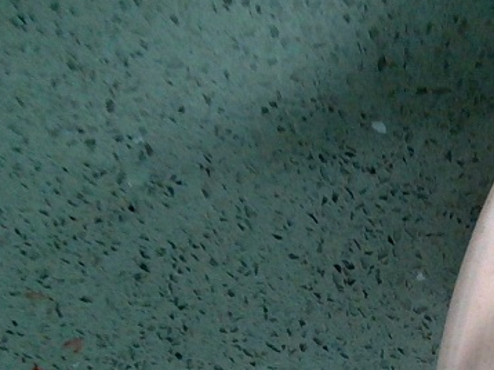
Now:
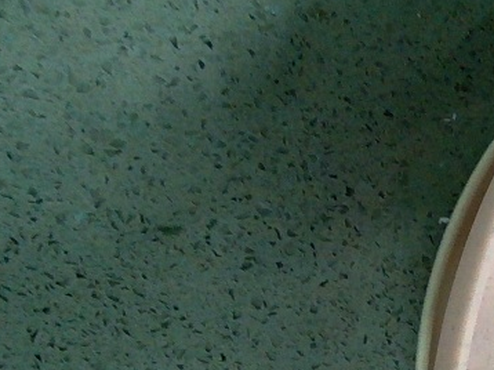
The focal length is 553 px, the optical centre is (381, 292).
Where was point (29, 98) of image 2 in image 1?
out of view
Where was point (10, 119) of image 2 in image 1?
out of view
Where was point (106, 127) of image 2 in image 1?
out of view
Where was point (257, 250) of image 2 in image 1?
out of view
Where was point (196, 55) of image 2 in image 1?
out of view
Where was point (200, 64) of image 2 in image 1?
out of view
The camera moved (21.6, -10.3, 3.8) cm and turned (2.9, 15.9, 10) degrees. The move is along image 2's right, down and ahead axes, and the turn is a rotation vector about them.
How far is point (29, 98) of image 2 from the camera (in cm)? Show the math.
Match in image 1: out of view, so can't triangulate
Depth by eye ≈ 14.2 cm
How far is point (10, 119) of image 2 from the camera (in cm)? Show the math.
Match in image 1: out of view, so can't triangulate
Depth by eye ≈ 14.1 cm
